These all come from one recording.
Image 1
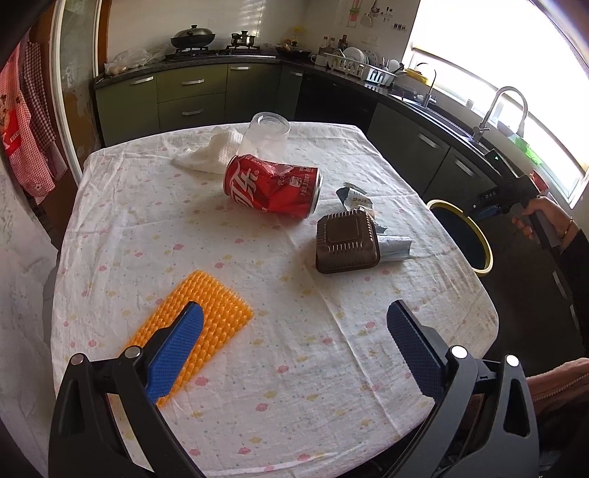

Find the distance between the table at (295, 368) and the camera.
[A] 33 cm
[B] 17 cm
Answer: B
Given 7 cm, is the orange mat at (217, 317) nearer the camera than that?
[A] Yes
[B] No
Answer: B
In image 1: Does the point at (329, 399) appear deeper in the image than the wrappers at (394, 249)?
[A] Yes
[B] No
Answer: B
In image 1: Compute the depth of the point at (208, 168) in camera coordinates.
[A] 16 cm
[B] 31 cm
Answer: B
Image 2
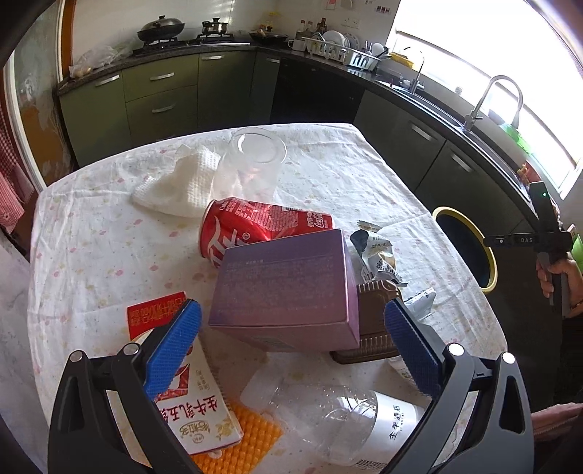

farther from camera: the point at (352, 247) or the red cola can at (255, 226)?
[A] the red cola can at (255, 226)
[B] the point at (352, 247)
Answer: B
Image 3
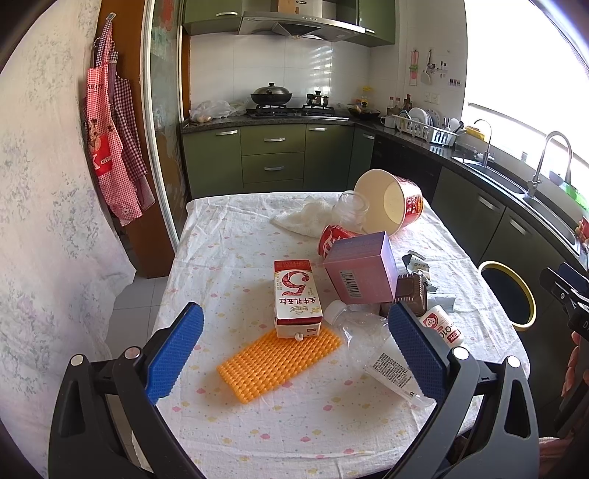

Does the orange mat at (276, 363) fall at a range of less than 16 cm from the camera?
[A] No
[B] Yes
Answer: A
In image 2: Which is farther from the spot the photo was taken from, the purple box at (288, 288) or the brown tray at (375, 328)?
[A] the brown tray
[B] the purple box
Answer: A
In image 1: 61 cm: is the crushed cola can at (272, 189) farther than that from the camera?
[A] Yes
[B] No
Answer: B
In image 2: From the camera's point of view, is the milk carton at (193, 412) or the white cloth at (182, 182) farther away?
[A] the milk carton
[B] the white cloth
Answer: B
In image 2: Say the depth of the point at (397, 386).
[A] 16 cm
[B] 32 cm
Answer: A
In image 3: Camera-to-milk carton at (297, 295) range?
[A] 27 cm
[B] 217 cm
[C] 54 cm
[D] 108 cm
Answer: A
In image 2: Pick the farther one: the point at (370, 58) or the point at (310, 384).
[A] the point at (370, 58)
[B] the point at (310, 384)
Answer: A
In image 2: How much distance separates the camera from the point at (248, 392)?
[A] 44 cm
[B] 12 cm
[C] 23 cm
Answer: B
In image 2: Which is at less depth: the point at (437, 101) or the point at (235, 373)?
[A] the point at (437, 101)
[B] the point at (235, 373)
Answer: B
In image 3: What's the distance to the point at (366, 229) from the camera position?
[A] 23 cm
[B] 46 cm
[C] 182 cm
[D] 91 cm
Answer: B
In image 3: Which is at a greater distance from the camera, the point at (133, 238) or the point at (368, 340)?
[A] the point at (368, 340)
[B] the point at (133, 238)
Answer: B
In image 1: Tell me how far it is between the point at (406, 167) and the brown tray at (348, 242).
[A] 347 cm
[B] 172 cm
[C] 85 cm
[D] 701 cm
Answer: C
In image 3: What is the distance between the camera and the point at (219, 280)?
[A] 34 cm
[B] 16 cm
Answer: A
